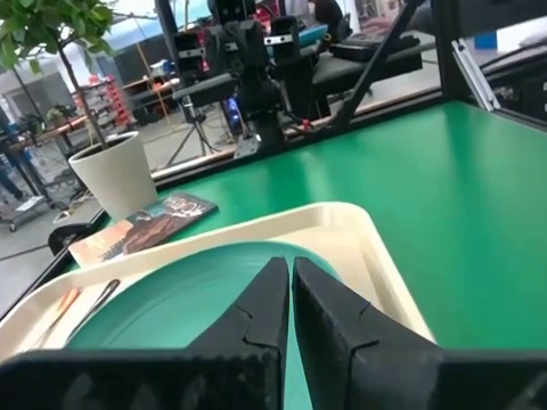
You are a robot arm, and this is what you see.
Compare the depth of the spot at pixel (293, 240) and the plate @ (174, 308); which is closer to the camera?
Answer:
the plate @ (174, 308)
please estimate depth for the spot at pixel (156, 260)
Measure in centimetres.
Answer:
48.9 centimetres
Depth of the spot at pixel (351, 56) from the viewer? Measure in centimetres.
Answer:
108.7 centimetres
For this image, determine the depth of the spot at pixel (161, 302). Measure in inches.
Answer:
15.2 inches
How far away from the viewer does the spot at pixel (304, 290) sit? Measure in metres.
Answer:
0.086 metres
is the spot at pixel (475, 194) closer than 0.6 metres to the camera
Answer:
yes
